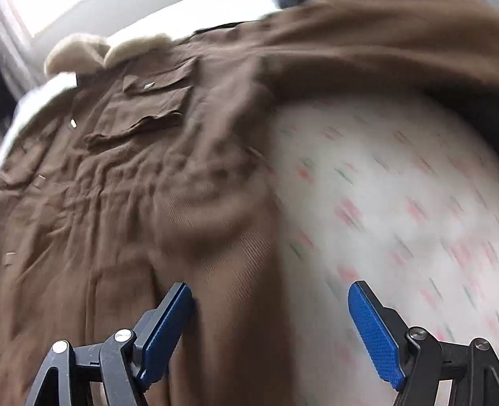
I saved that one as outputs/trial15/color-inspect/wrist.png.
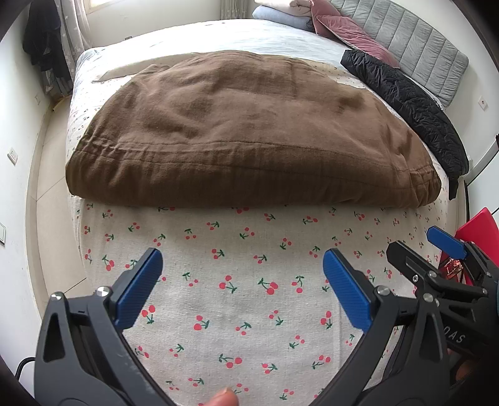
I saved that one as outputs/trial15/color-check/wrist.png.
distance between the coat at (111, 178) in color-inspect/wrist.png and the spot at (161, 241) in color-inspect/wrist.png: 86 millimeters
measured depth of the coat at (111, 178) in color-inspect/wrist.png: 176 millimeters
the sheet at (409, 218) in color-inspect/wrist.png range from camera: 126 millimeters
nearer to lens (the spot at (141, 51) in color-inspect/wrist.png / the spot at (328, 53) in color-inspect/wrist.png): the spot at (328, 53) in color-inspect/wrist.png
